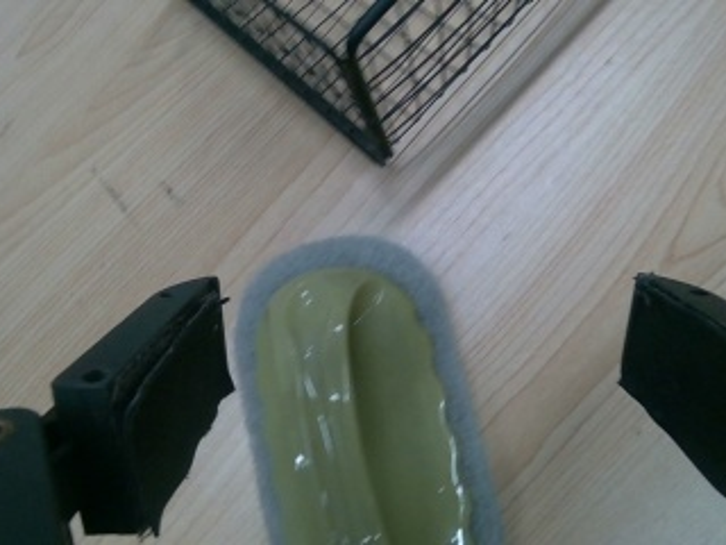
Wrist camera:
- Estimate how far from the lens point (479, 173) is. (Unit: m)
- 0.193 metres.
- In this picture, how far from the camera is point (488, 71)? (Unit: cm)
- 19.9 centimetres.
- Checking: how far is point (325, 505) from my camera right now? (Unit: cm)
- 14.4 centimetres.
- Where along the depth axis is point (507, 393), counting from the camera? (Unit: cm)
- 17.8 centimetres.
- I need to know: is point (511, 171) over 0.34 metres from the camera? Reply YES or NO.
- NO.
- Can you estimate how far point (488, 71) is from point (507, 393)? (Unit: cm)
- 12.8 centimetres.
